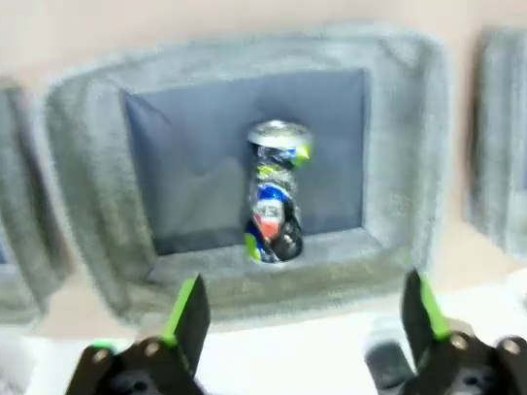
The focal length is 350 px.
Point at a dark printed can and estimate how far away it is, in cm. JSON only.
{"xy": [281, 143], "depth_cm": 25.3}
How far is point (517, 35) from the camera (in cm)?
22.6
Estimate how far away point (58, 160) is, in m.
0.211
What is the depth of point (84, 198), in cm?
25.1
